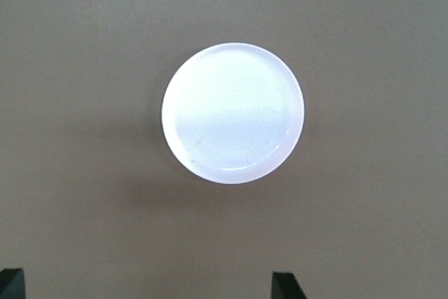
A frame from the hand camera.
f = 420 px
From the hand's current position, the white plate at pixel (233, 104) is to the right.
Looking down the gripper's axis, the fingertips are behind the white plate by 39.8cm.
